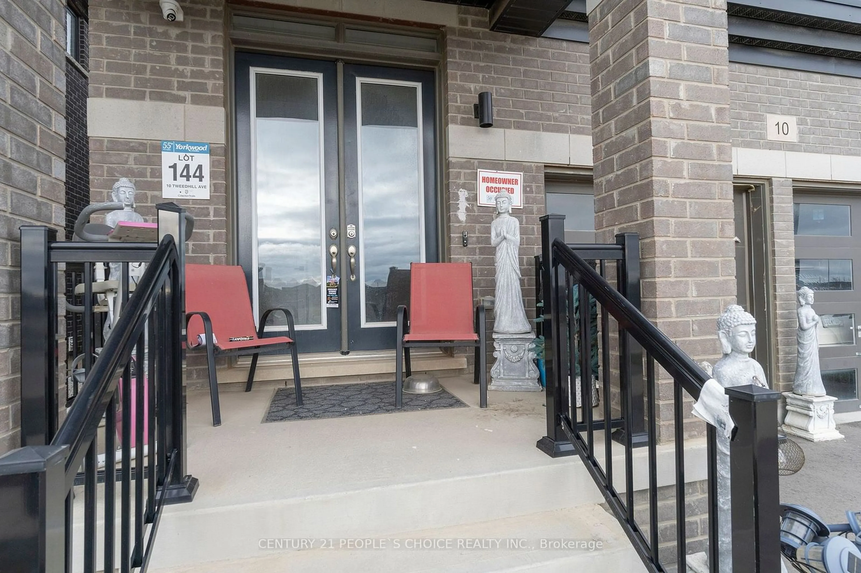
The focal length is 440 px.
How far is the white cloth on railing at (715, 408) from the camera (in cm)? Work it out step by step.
Edge pixels: (697, 400), (734, 426)
Actual size ≈ 11.0 cm
Apparent size = √((734 − 697)² + (426 − 400)²) = 45 px
Depth = focal length × actual size ÷ apparent size = 440 × 11.0 ÷ 45 = 107.6 cm
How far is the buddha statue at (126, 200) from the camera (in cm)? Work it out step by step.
Edge pixels: (124, 177), (124, 221)
Actual size ≈ 20.1 cm
Apparent size = 221 − 177 = 44 px
Depth = focal length × actual size ÷ apparent size = 440 × 20.1 ÷ 44 = 201.0 cm
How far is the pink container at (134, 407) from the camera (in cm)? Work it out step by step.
Edge pixels: (132, 377), (131, 447)
Actual size ≈ 28.4 cm
Apparent size = √((132 − 131)² + (447 − 377)²) = 70 px
Depth = focal length × actual size ÷ apparent size = 440 × 28.4 ÷ 70 = 178.5 cm
